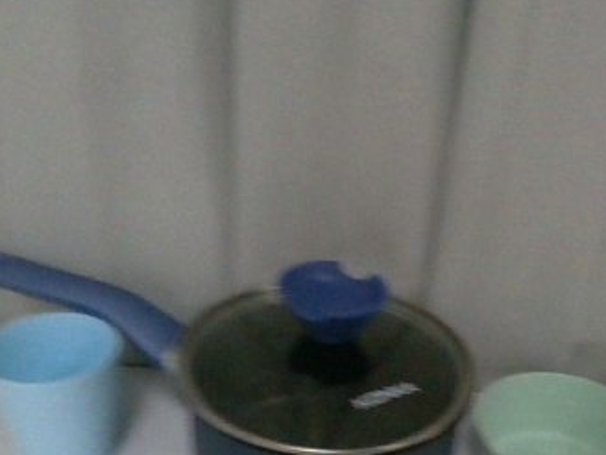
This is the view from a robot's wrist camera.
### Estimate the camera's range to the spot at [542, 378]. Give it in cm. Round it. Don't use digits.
forty-nine centimetres

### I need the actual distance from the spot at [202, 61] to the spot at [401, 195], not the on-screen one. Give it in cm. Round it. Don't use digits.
fourteen centimetres

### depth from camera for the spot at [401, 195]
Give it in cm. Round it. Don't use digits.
forty-five centimetres

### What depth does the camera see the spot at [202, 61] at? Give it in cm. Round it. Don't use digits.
forty-three centimetres

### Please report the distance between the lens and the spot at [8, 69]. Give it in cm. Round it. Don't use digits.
forty-three centimetres

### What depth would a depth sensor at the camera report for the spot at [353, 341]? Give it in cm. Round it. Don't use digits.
forty-two centimetres

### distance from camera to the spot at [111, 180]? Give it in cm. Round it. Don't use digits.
forty-six centimetres

